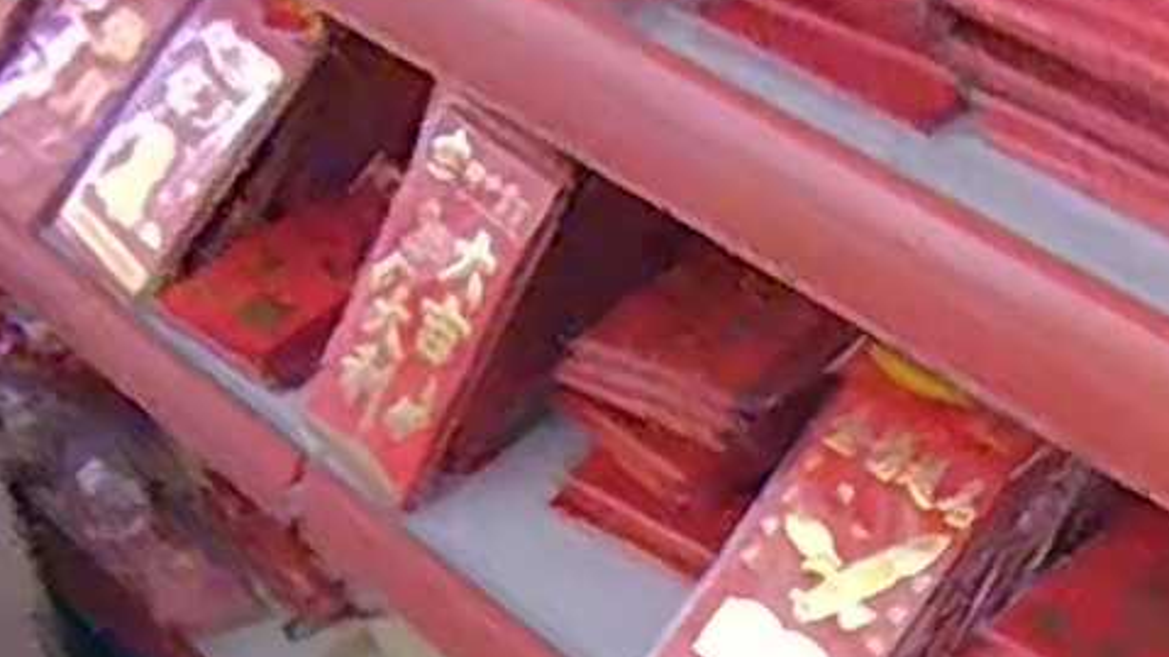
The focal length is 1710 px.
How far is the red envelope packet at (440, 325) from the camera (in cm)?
74.2
